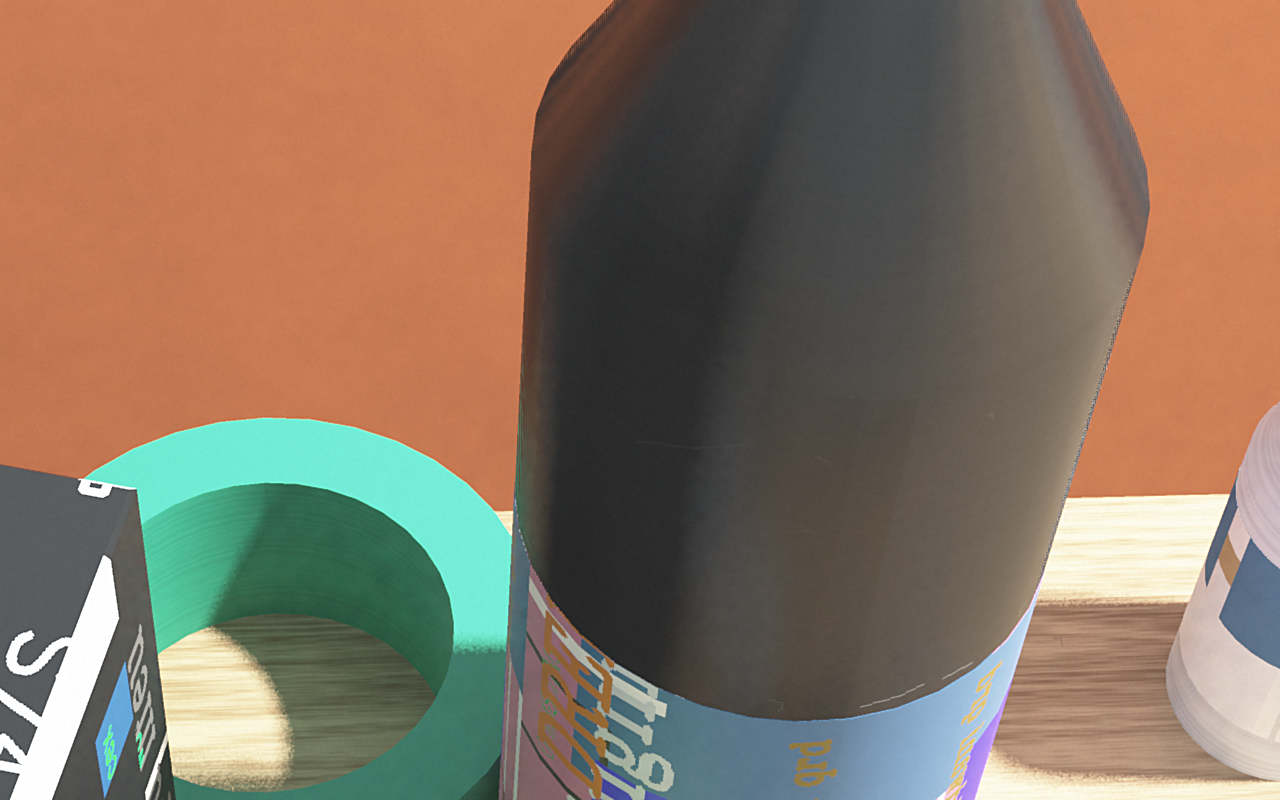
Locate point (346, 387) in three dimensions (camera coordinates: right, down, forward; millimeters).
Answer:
(-112, -5, 1033)

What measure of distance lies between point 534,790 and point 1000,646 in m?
0.093

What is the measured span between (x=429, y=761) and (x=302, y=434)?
0.087 metres

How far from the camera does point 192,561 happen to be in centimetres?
58.5

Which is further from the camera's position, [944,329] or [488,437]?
[488,437]

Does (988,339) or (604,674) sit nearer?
(988,339)

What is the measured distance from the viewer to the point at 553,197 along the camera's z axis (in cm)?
37.3

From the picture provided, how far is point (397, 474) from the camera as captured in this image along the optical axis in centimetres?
57.7

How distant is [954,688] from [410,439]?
0.652m

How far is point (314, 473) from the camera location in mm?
575

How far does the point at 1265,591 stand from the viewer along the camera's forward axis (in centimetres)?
55.8

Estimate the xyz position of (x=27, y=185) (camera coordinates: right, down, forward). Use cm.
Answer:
(-21.1, -7.4, 93.6)

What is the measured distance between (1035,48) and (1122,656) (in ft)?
0.966

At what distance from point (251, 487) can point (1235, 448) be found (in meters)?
0.625

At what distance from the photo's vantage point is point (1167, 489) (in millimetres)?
1125

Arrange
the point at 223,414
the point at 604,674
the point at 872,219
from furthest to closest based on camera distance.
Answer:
the point at 223,414 → the point at 604,674 → the point at 872,219

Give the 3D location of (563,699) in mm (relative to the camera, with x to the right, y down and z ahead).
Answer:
(-12, 49, 442)

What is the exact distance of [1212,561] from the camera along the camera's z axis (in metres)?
0.578

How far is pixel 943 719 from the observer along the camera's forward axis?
430mm

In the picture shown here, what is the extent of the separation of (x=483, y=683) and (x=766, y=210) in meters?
0.217

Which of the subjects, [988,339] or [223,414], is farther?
[223,414]

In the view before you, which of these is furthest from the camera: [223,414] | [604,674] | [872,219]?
[223,414]

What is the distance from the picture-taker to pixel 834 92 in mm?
341
